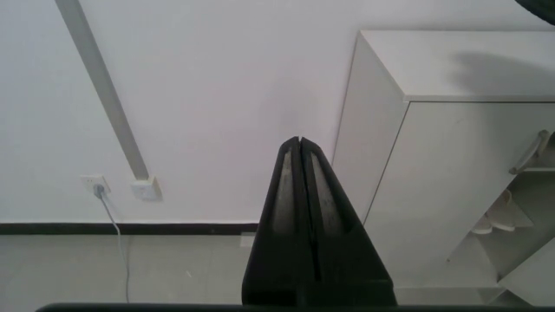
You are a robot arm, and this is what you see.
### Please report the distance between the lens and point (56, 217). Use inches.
I'd estimate 35.7 inches.

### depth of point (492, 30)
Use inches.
21.3 inches.

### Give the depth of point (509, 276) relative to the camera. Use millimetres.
Estimated at 708 millimetres.

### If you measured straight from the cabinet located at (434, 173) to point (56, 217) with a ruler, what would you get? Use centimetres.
Best guess: 106.5 centimetres.

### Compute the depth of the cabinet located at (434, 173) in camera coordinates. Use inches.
Roughly 16.8 inches.

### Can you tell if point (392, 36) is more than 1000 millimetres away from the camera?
No.

